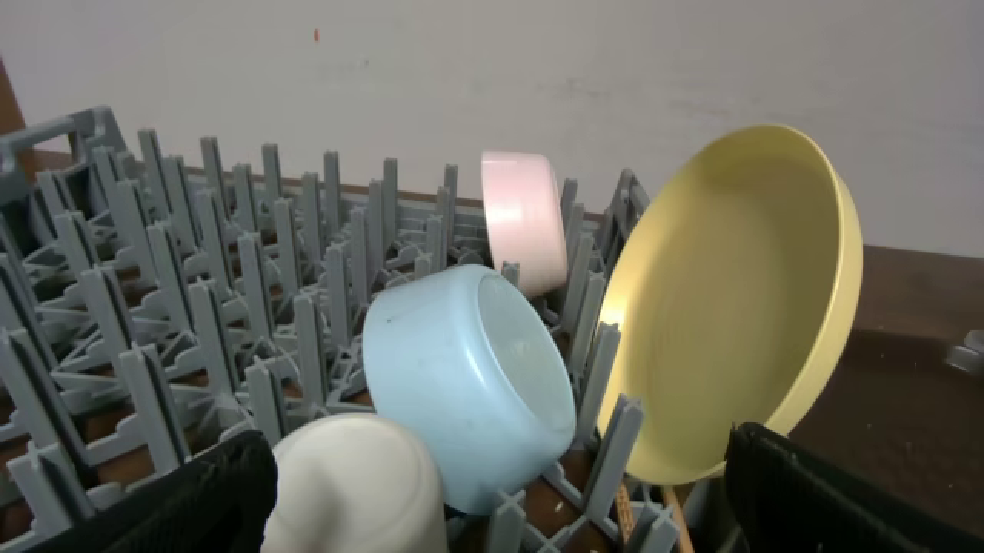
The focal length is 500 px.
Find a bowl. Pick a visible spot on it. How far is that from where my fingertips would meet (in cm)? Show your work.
Where the fingertips would meet: at (491, 453), depth: about 9.5 cm
Bowl: at (729, 301), depth: about 25.5 cm
Forward = object depth - fingertip depth = 25.5 - 9.5 = 16.0 cm
Right of the fingertips: about 12.1 cm
Down from the fingertips: about -2.1 cm
Total distance = sqrt(forward^2 + right^2 + down^2) = sqrt(16.0^2 + 12.1^2 + (-2.1)^2) = 20.2 cm
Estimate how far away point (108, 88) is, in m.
0.555
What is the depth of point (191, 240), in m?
0.427
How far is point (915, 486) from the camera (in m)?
0.310
